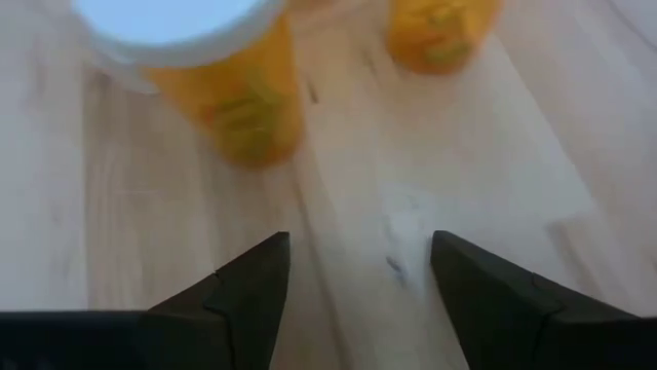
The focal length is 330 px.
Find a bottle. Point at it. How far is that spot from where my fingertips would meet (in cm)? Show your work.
Where the fingertips would meet: at (361, 243), depth ≈ 10.9 cm
Bottle: at (434, 34), depth ≈ 12.1 cm
Ahead = object depth - fingertip depth = 12.1 - 10.9 = 1.2 cm
Right of the fingertips ≈ 2.8 cm
Down from the fingertips ≈ -7.4 cm
Distance = √(ahead² + right² + down²) = √(1.2² + 2.8² + (-7.4)²) = 8.0 cm
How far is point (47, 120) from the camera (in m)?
0.122
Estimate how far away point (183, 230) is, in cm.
11.2
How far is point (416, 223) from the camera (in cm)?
11.3
